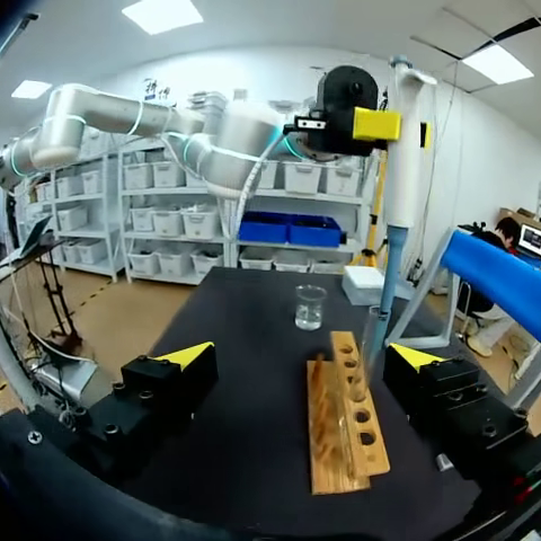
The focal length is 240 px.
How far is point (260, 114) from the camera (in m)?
0.317
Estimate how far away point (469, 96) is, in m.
1.899
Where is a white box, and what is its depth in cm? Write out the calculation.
Pixel: (301, 175)
Opposite edges: (285, 178), (319, 178)
Span in the image = 319 − 285 = 34 px
Actual span ≈ 25.5 cm
Depth = focal length × actual span / span in the image = 240 × 25.5 / 34 = 180.0 cm
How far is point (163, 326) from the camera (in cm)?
154.6
